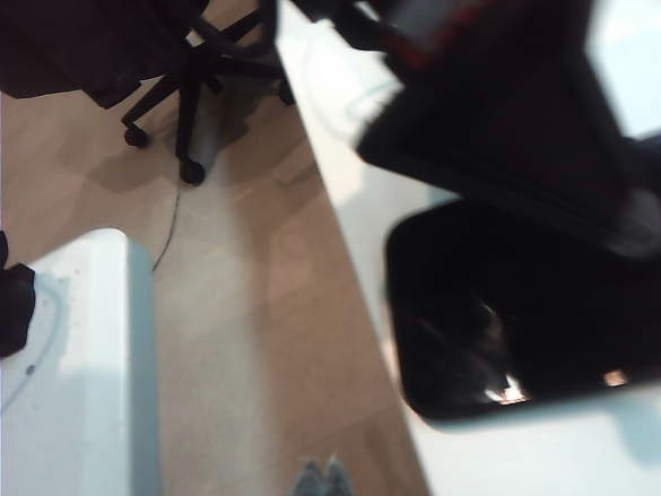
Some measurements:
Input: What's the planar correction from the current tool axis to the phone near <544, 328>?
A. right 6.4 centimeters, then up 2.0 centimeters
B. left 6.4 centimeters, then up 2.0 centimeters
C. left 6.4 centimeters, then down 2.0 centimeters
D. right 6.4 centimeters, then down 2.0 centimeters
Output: D
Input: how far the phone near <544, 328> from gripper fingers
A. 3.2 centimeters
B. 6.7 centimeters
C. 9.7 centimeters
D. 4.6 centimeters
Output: C
